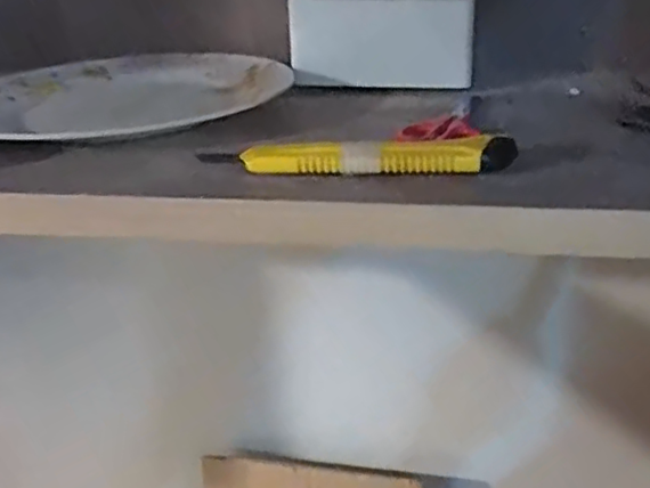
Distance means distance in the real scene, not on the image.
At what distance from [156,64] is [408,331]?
385 millimetres

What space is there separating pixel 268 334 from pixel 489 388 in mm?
253

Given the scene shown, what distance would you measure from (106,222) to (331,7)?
0.24 meters

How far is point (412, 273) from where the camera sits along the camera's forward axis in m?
0.74

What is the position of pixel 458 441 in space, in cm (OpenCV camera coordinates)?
(15.4, 22.8, 81.1)

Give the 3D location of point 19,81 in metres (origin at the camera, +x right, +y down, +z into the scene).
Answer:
(-0.240, -0.128, 0.567)

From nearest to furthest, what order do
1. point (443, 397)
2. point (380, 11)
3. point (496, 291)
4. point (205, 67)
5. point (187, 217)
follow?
point (187, 217), point (380, 11), point (205, 67), point (496, 291), point (443, 397)

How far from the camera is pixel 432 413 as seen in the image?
811mm

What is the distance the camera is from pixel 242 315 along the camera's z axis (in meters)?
0.78

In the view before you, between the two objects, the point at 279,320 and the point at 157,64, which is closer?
the point at 157,64

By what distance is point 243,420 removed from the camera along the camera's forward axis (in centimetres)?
92.9

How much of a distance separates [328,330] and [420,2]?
40.8 cm

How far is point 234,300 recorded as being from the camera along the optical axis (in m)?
0.76

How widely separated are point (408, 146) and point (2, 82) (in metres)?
0.35

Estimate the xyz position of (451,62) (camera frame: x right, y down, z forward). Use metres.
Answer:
(0.093, -0.134, 0.512)

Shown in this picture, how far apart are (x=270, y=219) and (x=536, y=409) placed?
52.5 centimetres

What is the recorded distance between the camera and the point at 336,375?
32.38 inches

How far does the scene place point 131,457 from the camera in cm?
107.1

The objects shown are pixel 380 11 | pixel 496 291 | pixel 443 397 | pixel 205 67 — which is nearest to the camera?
pixel 380 11

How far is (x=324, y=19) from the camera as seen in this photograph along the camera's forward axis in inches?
20.35

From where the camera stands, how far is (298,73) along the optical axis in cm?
53.5

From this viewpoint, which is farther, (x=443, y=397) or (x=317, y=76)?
(x=443, y=397)

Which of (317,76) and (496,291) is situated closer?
(317,76)
